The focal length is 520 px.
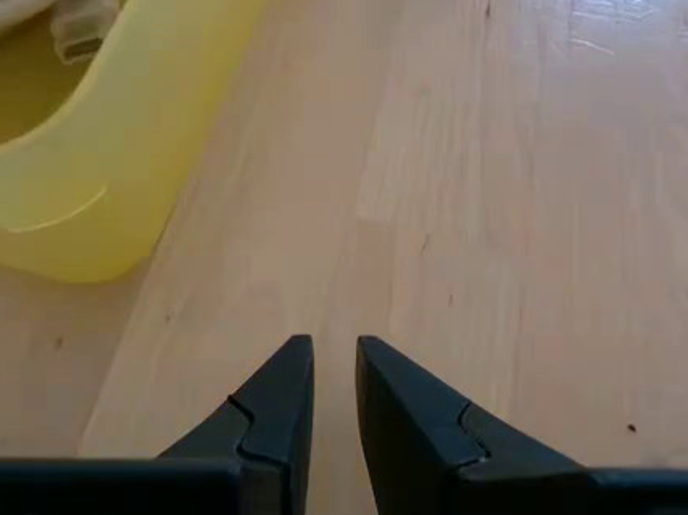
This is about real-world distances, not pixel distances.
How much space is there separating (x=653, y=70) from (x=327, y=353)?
142mm

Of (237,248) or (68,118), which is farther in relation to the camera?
(237,248)

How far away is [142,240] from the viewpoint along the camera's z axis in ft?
0.410

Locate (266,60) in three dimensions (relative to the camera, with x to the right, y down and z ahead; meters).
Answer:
(-0.025, -0.062, 0.164)

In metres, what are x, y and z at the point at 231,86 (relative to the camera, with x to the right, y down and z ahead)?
(-0.035, -0.053, 0.158)

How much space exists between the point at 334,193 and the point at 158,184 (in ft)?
0.158

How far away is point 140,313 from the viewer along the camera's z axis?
126 mm

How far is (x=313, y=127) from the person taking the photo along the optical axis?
15.5 cm

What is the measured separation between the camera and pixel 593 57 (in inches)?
7.05

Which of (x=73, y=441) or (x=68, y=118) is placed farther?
(x=73, y=441)

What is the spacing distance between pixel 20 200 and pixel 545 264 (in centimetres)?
12.6

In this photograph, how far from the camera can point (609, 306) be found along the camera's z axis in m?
0.142

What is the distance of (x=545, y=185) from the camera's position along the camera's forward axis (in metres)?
0.156

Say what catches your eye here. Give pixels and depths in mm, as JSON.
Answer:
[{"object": "pale wooden table", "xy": [616, 12], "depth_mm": 189}]

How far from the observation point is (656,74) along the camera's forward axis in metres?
0.179

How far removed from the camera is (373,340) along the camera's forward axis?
0.104 m

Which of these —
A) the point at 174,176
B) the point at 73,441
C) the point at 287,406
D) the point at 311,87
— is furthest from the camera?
the point at 311,87
